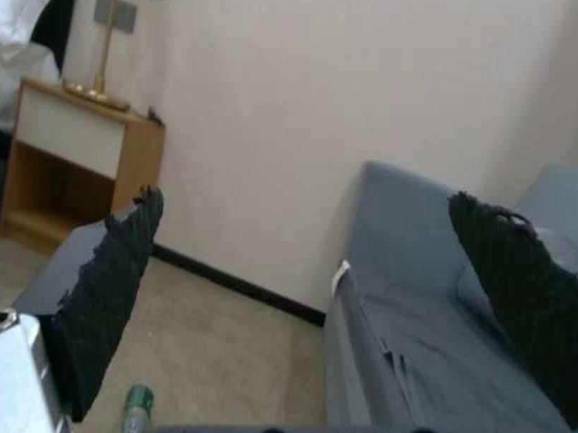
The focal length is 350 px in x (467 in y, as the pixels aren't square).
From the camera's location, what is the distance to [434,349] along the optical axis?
2.414 ft

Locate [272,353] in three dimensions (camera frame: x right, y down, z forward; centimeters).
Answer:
(-5.8, 36.0, 121.3)

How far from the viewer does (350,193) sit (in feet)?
4.81

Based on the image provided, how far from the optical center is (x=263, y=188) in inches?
58.20

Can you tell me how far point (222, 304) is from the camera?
4.508 ft

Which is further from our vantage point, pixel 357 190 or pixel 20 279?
pixel 357 190

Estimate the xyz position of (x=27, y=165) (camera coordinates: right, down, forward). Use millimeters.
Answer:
(-955, -140, 1216)

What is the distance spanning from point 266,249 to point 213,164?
35.7 centimetres

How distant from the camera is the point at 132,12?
56.26 inches

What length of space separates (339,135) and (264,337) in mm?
683

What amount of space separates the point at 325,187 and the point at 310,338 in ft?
1.55

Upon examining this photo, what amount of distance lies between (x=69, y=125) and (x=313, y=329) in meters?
1.09

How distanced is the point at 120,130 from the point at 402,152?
1.08m

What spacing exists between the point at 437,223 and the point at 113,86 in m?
1.39

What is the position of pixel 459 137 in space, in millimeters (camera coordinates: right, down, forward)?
(696, -244, 1422)

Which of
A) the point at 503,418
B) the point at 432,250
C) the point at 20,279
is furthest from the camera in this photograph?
the point at 432,250

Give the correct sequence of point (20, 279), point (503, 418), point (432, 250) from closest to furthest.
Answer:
point (503, 418)
point (20, 279)
point (432, 250)

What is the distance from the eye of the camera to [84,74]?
1457 mm

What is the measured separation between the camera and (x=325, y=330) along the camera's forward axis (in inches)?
54.60

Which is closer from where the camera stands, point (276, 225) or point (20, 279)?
point (20, 279)

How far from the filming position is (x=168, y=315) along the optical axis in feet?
3.85

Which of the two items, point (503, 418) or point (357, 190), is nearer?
point (503, 418)

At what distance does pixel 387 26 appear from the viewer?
139.4 cm
